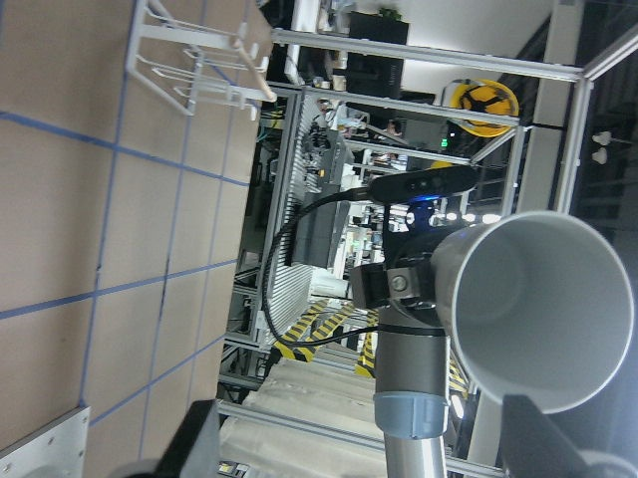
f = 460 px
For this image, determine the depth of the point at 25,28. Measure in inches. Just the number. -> 20.4
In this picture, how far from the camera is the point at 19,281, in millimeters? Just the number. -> 583
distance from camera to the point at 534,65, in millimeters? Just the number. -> 1296
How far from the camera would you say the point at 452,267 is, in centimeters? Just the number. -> 24.6
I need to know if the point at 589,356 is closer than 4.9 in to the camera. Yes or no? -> No
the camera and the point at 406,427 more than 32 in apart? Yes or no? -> No
